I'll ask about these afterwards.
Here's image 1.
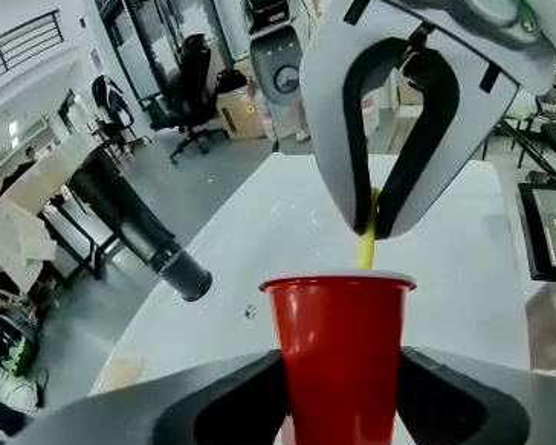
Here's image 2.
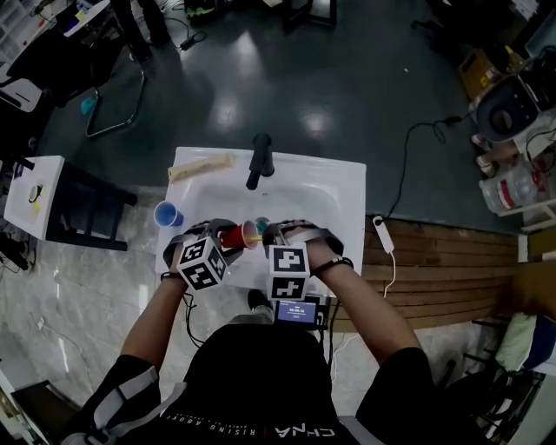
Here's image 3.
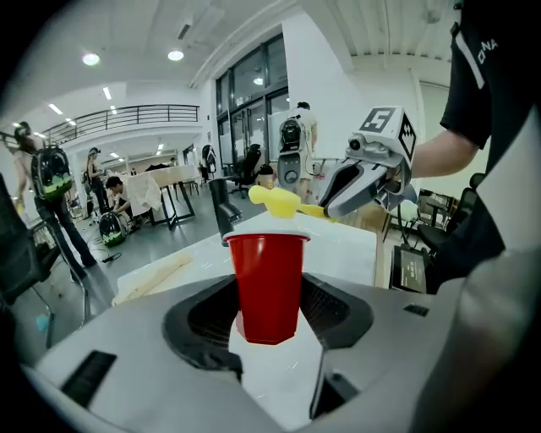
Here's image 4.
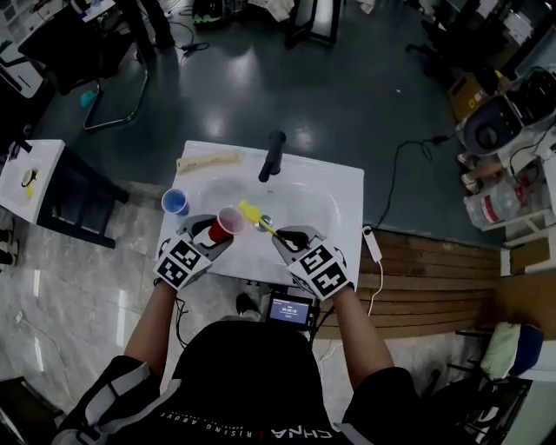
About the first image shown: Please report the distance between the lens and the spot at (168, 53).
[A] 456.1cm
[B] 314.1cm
B
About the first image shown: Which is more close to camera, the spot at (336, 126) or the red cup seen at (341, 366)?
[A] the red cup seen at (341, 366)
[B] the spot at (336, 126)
A
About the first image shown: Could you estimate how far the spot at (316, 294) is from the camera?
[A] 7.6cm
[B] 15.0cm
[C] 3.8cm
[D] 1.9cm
A
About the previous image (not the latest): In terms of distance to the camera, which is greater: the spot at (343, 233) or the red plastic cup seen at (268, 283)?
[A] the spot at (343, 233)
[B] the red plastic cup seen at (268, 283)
A
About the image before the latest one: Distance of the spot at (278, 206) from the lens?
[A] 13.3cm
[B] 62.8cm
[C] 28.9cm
A
